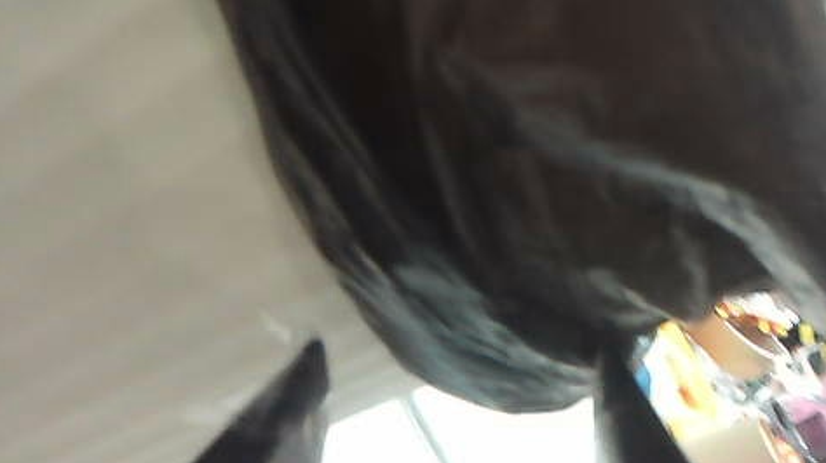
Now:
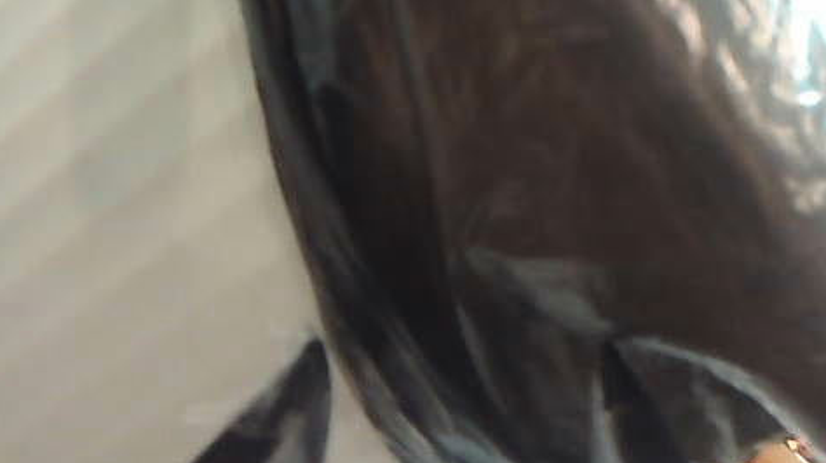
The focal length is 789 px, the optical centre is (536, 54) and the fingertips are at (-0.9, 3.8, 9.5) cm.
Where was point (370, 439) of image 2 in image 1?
[320, 273]
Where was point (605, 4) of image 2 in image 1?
out of view
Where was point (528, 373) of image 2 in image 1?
[498, 205]
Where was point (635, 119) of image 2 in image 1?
out of view
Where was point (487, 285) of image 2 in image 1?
[458, 103]
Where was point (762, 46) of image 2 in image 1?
out of view
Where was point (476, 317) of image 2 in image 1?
[444, 138]
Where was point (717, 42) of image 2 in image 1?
out of view
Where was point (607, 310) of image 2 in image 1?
[600, 129]
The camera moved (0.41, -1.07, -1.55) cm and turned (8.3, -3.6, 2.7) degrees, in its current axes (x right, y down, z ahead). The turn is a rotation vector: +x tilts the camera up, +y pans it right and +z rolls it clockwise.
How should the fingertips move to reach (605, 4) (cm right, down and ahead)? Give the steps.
Same point in image 1: out of view, so can't triangulate
Depth by eye ≈ 8.4 cm
Right of the camera = (x − centre x) × depth / focal length = (605 − 536) × 8.4 / 789 = 0.7 cm
Down from the camera = (y − centre y) × depth / focal length = (4 − 54) × 8.4 / 789 = -0.5 cm
From the fingertips = (right, down, depth) − fingertips = (0.7, -0.5, 8.4) − (-0.9, 3.8, 9.5) = (1.6, -4.3, -1.1) cm
Between the fingers? no
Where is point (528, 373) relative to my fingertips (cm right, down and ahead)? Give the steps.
Same point in image 1: (498, 205)
Lens distortion: small
Without the rotation = (498, 205) rotated by (-8.3, 3.6, -2.7) degrees = (557, 328)
Parallax in y = 328 − 373 = -45 px
Pixels from centre = 328 − 54 = 274 px
Depth = (focal length × move down − pixels from centre × move ahead) / parallax = (789 × (-1.07) − 274 × (-1.55)) / (-45) = (-844.23 − (-424.7)) / (-45) = -419.53 / (-45) = 9.3 cm
Right of the camera = (x − centre x) × depth / focal length = (528 − 536) × 9.3 / 789 = -0.1 cm
Down from the camera = (y − centre y) × depth / focal length = (373 − 54) × 9.3 / 789 = 3.8 cm
From the fingertips = (right, down, depth) − fingertips = (-0.1, 3.8, 9.3) − (-0.9, 3.8, 9.5) = (0.8, 0.0, -0.2) cm
Between the fingers? yes
